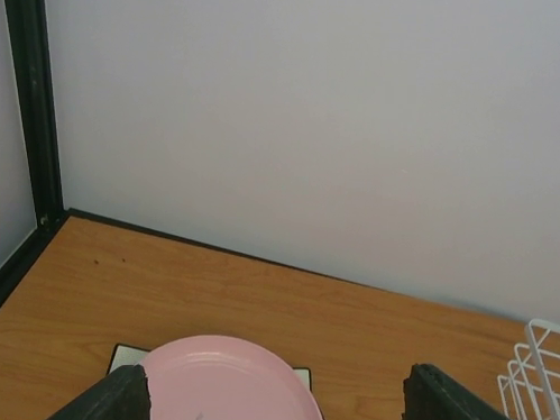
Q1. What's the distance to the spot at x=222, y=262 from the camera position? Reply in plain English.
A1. It's roughly 621 millimeters from the lens.

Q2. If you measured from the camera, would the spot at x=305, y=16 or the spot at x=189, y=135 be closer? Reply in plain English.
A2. The spot at x=305, y=16, it seems.

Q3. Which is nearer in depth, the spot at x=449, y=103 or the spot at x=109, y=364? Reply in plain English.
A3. The spot at x=109, y=364.

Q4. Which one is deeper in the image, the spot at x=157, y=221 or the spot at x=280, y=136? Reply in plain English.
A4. The spot at x=157, y=221 is further away.

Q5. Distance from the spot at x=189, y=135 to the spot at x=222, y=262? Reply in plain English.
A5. roughly 182 millimeters

